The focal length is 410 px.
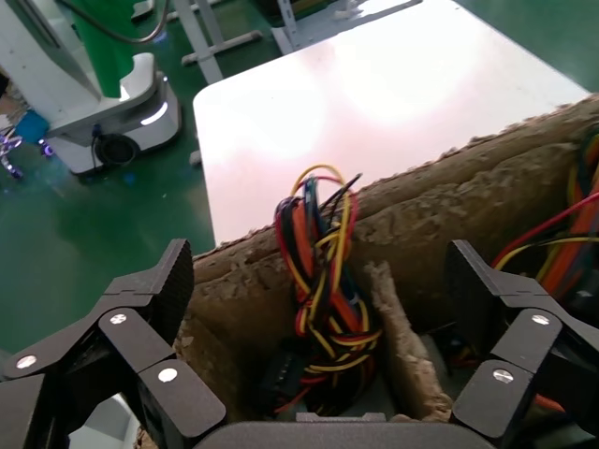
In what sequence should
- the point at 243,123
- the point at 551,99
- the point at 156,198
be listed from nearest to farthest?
the point at 551,99, the point at 243,123, the point at 156,198

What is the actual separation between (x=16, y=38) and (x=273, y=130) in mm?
1392

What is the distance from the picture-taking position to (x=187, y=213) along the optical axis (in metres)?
1.722

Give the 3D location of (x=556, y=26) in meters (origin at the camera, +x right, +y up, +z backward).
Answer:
(1.096, 0.845, -1.758)

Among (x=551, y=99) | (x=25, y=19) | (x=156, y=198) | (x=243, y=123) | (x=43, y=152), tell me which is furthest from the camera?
(x=43, y=152)

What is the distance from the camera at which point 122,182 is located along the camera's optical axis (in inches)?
79.75

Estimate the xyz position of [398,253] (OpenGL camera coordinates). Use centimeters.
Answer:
(5.4, -1.6, -22.5)

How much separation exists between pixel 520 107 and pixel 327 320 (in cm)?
55.3

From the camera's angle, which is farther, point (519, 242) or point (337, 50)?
point (337, 50)

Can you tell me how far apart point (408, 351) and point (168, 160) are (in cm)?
199.4

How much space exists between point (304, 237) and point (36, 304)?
186.9cm

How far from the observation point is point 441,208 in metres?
0.215

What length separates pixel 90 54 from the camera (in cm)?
133.4

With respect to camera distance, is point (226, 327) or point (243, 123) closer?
point (226, 327)

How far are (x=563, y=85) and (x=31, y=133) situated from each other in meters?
1.989

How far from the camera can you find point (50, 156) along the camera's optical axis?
243.7cm

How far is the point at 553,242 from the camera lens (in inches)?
7.81

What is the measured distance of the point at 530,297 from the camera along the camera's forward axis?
4.37 inches

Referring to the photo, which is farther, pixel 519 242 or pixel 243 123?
pixel 243 123

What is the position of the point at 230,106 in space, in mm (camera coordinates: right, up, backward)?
(-140, 240, -825)

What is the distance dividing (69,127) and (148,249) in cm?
69.5

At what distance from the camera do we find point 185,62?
2.605 metres

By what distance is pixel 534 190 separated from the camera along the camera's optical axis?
0.217 meters
